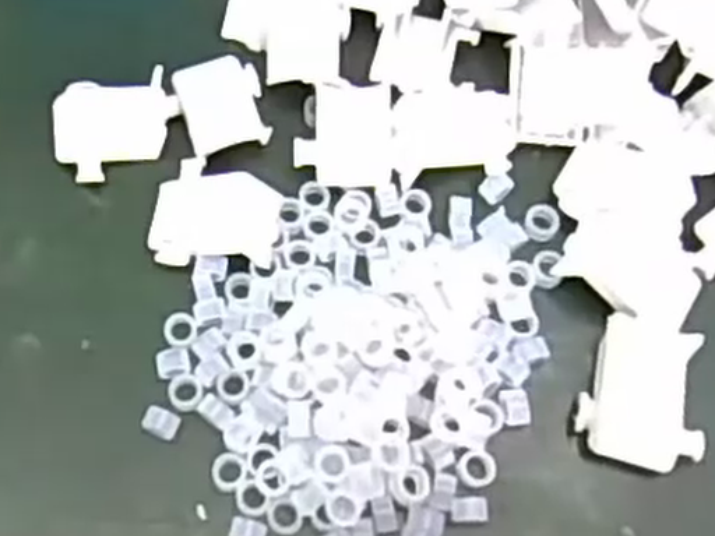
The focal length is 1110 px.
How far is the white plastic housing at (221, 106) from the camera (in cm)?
31.4
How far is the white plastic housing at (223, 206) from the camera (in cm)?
29.9
